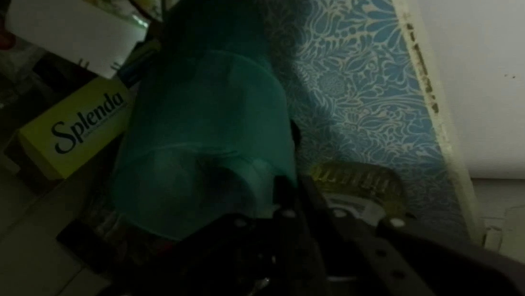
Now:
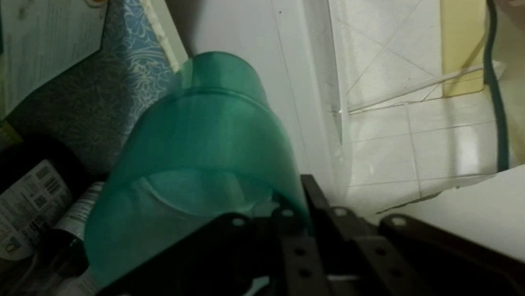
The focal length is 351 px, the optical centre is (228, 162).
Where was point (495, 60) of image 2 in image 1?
out of view
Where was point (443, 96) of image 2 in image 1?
out of view
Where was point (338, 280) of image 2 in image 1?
on the gripper
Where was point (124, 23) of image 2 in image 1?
out of view
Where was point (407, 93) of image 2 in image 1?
out of view
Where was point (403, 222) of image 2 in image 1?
on the gripper
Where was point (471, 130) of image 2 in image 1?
out of view
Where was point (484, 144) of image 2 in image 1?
out of view
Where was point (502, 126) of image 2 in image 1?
out of view
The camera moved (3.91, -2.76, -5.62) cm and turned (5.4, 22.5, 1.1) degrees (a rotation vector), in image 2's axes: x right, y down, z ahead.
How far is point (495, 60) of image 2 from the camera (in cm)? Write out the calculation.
Match in image 1: out of view, so can't triangulate
Depth by eye ≈ 54.8 cm
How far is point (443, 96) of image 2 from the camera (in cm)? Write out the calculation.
Match in image 1: out of view, so can't triangulate
Depth by eye ≈ 57.0 cm
